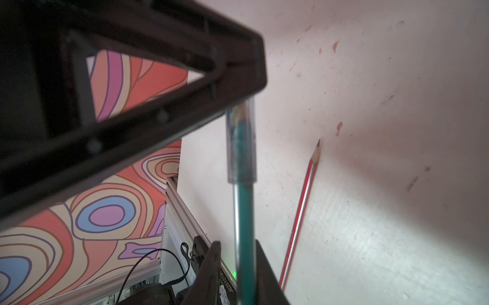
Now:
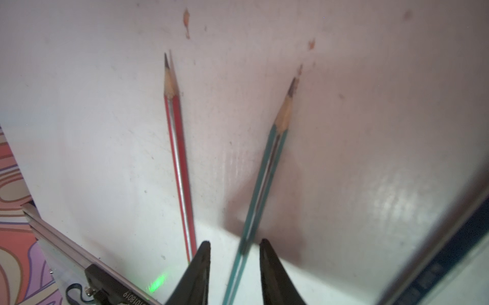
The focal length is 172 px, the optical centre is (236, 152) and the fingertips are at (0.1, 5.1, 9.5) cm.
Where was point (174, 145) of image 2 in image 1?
[304, 187]
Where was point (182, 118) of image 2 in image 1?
[315, 174]
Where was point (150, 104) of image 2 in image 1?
[294, 158]
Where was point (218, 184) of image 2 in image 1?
[328, 223]
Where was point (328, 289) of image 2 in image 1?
out of view
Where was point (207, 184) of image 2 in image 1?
[320, 220]
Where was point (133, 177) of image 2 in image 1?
[261, 193]
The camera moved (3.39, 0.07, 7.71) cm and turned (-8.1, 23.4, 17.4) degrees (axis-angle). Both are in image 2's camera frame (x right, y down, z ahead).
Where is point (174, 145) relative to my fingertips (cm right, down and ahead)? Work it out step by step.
Match in image 1: (304, 187)
Lens distortion: small
With the camera's turn undone = (304, 187) rotated by (8.1, -23.4, -17.4) degrees = (234, 151)
Disparity in x = 234 − 174 = 60 px
Pixels from centre = 234 − 236 = -2 px
Depth = (focal length × move right − pixels from centre × move ahead) / disparity = (172 × 3.39 − (-2) × 7.71) / 60 = (583.08 − (-15.42)) / 60 = 598.5 / 60 = 10.0 cm
Right of the camera = (x − centre x) × depth / focal length = (174 − 236) × 10.0 / 172 = -3.6 cm
Down from the camera = (y − centre y) × depth / focal length = (145 − 152) × 10.0 / 172 = -0.4 cm
Offset = (right, down, depth) − fingertips = (-3.6, -0.4, 10.0) − (0.1, 5.1, 9.5) = (-3.7, -5.5, 0.5) cm
Between the fingers? no
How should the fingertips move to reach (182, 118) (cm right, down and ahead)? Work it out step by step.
Match in image 1: (315, 174)
Lens distortion: small
With the camera's turn undone = (315, 174) rotated by (8.1, -23.4, -17.4) degrees = (240, 136)
Disparity in x = 240 − 182 = 58 px
Pixels from centre = 240 − 236 = 4 px
Depth = (focal length × move right − pixels from centre × move ahead) / disparity = (172 × 3.39 − 4 × 7.71) / 58 = (583.08 − 30.84) / 58 = 552.24 / 58 = 9.5 cm
Right of the camera = (x − centre x) × depth / focal length = (182 − 236) × 9.5 / 172 = -3.0 cm
Down from the camera = (y − centre y) × depth / focal length = (118 − 152) × 9.5 / 172 = -1.9 cm
Offset = (right, down, depth) − fingertips = (-3.0, -1.9, 9.5) − (0.1, 5.1, 9.5) = (-3.1, -7.0, 0.0) cm
Between the fingers? no
